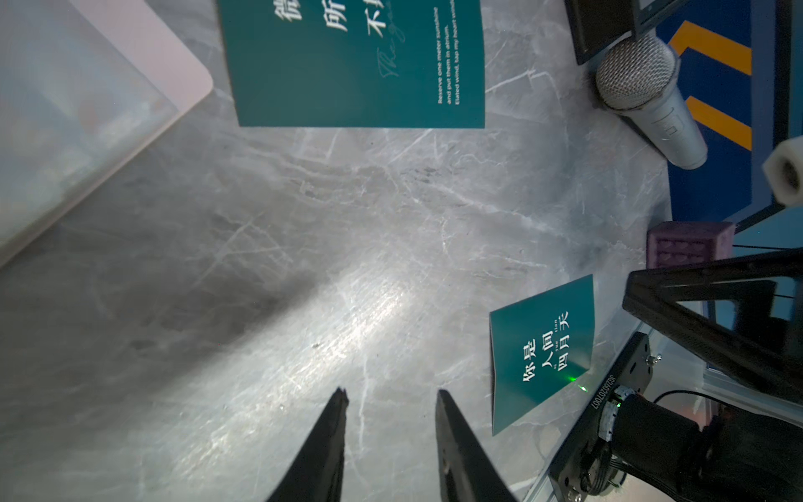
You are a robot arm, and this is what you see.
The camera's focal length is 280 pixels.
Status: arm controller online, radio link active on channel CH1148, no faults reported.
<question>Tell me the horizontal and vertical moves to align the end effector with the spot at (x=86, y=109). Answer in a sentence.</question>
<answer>I'd say 0.097 m to the left and 0.084 m up.</answer>
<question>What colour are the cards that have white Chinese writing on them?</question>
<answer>The cards are dark teal green.</answer>
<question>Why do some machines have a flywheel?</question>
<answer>A flywheel stores rotational energy and helps keep the machine's speed steady.</answer>
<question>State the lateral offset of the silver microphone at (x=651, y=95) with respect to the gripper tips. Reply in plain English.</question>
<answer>0.197 m to the right to line up with the silver microphone at (x=651, y=95).</answer>
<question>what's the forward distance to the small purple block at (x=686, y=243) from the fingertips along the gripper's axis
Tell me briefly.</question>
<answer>Close to 0.205 m.</answer>
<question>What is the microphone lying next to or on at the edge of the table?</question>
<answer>The microphone is lying partly on a dark blue surface with orange stripes.</answer>
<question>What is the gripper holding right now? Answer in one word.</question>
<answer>Nothing</answer>
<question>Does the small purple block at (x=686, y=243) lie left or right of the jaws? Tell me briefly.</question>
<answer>Right, that's it.</answer>
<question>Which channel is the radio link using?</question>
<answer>The radio link is using channel CH1148.</answer>
